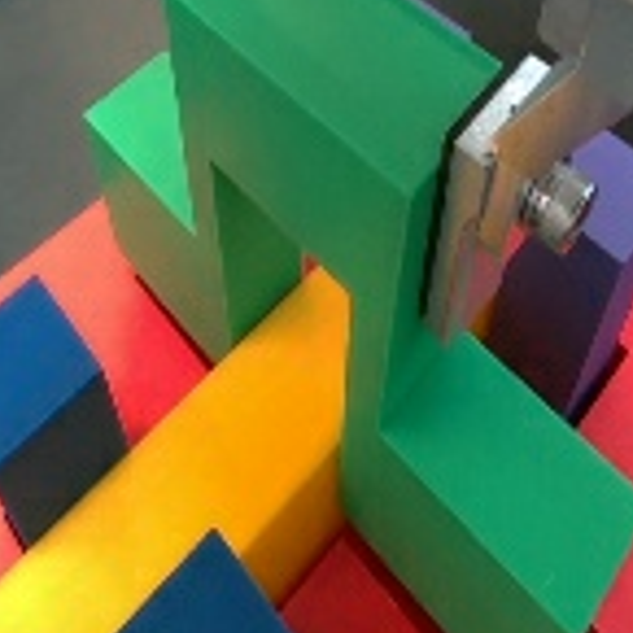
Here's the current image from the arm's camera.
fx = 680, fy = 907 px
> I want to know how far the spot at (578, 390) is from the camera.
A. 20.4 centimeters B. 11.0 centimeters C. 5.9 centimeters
A
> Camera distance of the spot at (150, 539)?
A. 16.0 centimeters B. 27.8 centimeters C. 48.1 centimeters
A
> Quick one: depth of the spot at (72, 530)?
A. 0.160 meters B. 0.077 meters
A
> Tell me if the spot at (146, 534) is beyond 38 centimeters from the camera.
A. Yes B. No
B
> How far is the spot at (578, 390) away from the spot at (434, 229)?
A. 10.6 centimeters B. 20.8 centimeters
A
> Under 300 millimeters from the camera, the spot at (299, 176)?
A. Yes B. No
A
